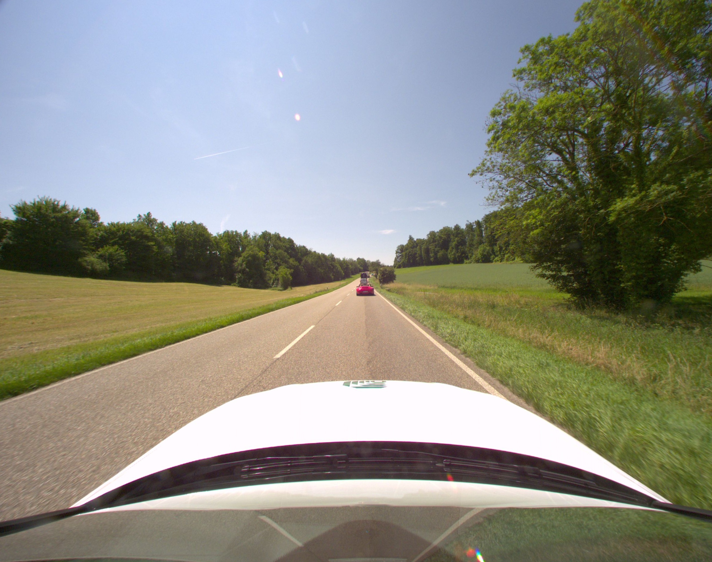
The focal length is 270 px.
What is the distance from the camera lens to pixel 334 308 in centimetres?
1619

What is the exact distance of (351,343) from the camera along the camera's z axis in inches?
260

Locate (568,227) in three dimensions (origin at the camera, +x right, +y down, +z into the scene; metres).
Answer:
(16.77, -4.15, 21.57)

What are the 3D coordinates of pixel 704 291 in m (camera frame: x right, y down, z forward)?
(31.28, 1.04, 24.26)

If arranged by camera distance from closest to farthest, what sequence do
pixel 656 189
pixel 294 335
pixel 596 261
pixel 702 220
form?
1. pixel 294 335
2. pixel 656 189
3. pixel 702 220
4. pixel 596 261

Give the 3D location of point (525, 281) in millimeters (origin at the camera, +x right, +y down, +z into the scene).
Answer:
(27197, 336, 44137)

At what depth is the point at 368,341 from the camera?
6874 millimetres

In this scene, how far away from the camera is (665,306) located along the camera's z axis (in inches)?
655

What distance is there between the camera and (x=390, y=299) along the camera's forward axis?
21.4 meters

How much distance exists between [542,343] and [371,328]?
204 inches

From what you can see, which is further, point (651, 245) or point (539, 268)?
point (539, 268)

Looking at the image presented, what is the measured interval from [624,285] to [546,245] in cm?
539

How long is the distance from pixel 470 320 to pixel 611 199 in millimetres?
14582

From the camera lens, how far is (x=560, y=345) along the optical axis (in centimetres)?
766

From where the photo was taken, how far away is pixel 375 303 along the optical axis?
18405 millimetres

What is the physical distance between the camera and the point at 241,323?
11556 mm

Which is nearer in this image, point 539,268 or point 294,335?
point 294,335

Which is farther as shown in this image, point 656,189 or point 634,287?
point 634,287

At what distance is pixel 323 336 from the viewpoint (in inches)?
299

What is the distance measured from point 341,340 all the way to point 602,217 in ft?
55.8

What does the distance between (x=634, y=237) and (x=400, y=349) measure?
1860cm

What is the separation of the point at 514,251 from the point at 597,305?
259 inches

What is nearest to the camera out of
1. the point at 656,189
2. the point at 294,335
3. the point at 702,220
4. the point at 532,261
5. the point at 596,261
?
the point at 294,335
